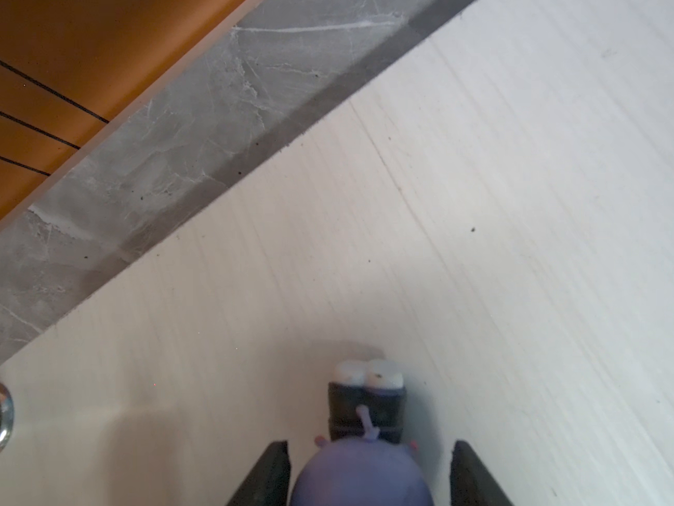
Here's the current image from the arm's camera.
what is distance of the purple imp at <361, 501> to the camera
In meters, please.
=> 0.075 m
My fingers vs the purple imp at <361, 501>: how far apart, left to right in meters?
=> 0.001 m left
